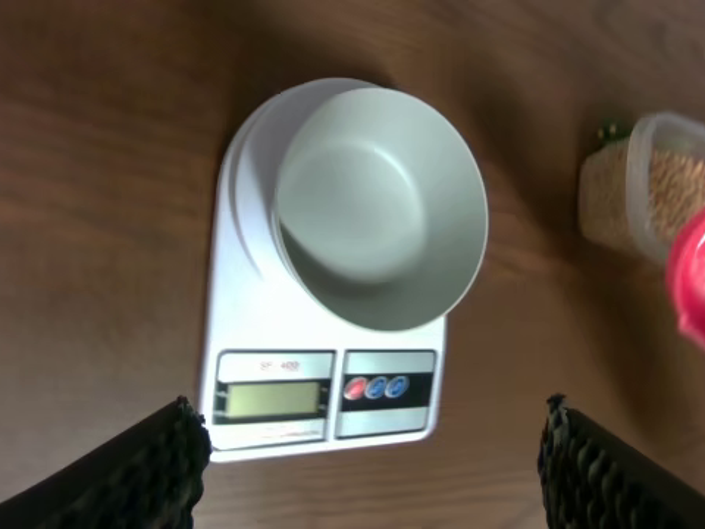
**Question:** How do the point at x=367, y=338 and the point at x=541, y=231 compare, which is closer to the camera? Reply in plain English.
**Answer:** That's the point at x=367, y=338.

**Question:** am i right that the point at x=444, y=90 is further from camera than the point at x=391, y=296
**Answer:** yes

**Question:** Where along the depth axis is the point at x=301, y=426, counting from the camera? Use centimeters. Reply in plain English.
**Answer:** It's about 27.7 centimetres away.

